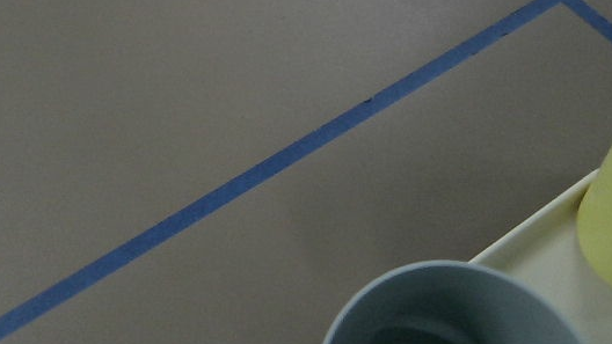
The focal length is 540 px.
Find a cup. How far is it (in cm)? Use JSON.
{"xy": [457, 323], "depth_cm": 20.4}
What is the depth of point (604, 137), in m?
0.27
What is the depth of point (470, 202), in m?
0.26
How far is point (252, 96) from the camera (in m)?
0.30
